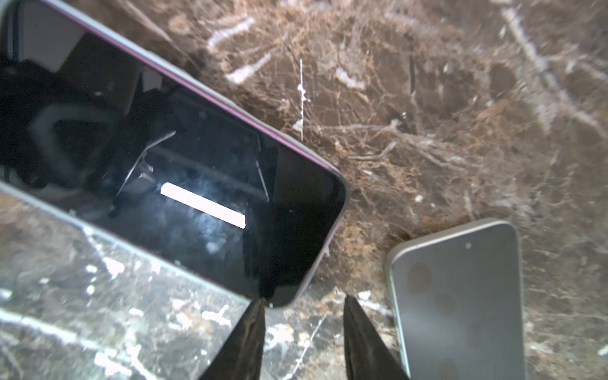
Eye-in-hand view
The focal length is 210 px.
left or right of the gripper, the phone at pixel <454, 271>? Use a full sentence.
To grasp the phone at pixel <454, 271>, the jaws have to slide right.
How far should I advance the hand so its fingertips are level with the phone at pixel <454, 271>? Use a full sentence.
Along the gripper's pointing direction, the phone at pixel <454, 271> lies ahead of the fingertips by 0.7 inches.
